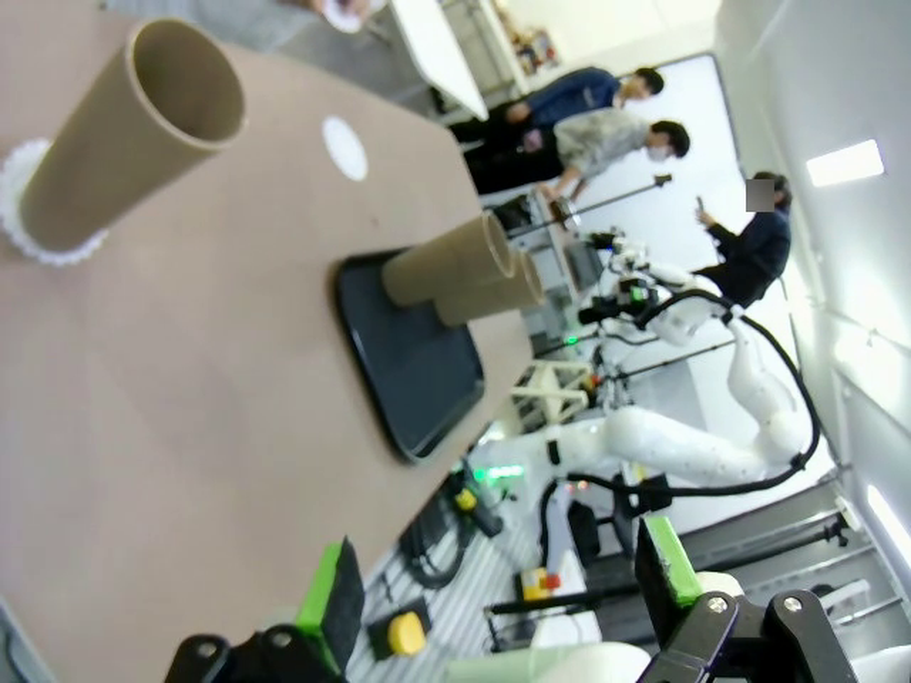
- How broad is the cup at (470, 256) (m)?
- 0.072 m
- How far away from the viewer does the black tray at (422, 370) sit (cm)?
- 70.6 cm
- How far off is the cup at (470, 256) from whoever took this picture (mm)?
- 621 mm
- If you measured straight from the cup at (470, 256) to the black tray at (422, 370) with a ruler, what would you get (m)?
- 0.176 m
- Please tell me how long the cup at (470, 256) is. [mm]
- 176 mm
